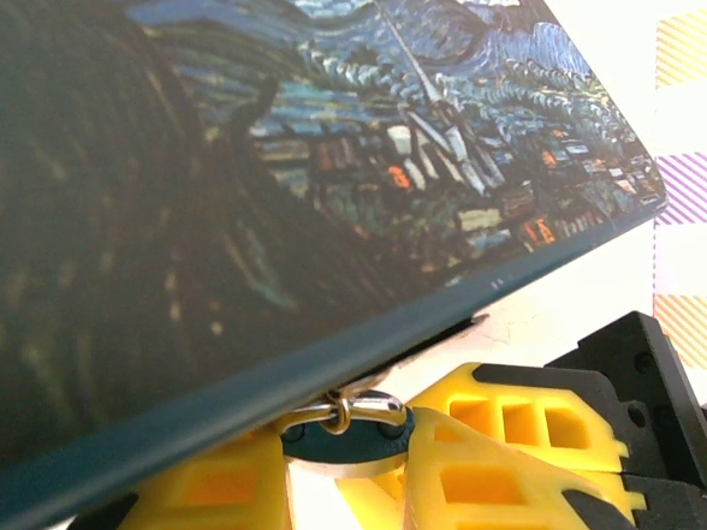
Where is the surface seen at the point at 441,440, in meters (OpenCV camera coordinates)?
(0.015, 0.030, 0.080)

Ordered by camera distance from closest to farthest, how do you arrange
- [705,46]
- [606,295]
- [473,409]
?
[473,409] → [606,295] → [705,46]

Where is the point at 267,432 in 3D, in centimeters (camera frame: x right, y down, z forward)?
(-1.5, 2.8, 8.0)

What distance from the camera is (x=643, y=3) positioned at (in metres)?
0.518

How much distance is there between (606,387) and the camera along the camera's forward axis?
12.5cm

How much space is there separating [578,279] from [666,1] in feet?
1.529

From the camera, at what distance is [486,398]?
11.6 cm

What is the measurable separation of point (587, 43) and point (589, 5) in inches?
1.39

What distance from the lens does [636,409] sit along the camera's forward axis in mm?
125

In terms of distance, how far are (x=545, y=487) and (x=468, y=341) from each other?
0.700 ft

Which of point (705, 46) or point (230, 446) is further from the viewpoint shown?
point (705, 46)

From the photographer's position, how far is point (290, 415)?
0.078m

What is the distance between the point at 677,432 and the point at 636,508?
0.094 feet

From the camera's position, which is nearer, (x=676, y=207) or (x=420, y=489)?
(x=420, y=489)

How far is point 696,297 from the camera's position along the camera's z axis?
574mm

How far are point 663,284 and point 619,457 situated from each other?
588mm

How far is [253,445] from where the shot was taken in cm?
7.6

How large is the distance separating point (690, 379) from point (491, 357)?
0.439m

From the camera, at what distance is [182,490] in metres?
0.065

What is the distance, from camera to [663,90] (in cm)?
60.7

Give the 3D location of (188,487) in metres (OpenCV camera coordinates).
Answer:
(-0.024, 0.032, 0.067)

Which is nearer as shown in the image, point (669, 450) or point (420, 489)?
point (420, 489)

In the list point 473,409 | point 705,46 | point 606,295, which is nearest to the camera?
point 473,409
